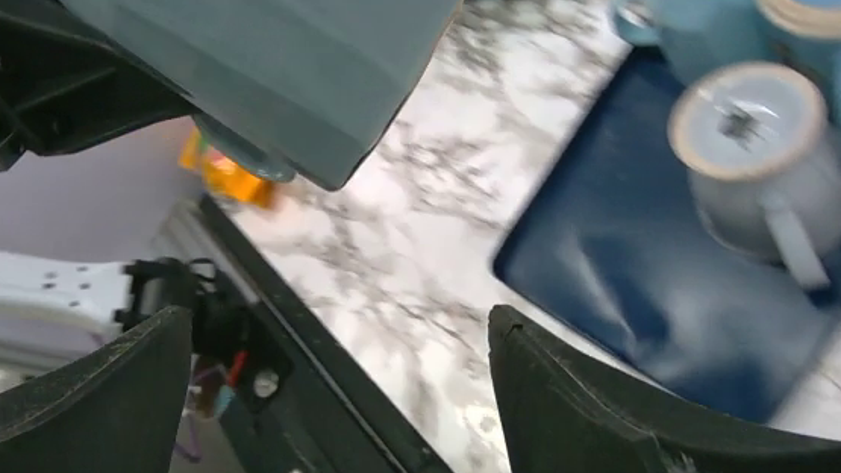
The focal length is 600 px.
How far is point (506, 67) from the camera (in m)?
0.551
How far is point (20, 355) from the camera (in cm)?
82.7
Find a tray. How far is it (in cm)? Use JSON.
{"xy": [609, 250], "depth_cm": 42.3}
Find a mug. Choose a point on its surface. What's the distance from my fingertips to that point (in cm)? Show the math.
Where the fingertips would meet: pixel (338, 317), depth ≈ 14.9 cm
Mug: pixel (750, 135), depth ≈ 30.6 cm
Forward = object depth − fingertip depth = 30.6 − 14.9 = 15.7 cm
Right of the fingertips ≈ 20.8 cm
Down from the fingertips ≈ -7.3 cm
Total distance = √(forward² + right² + down²) = √(15.7² + 20.8² + (-7.3)²) = 27.1 cm
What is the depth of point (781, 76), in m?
0.298
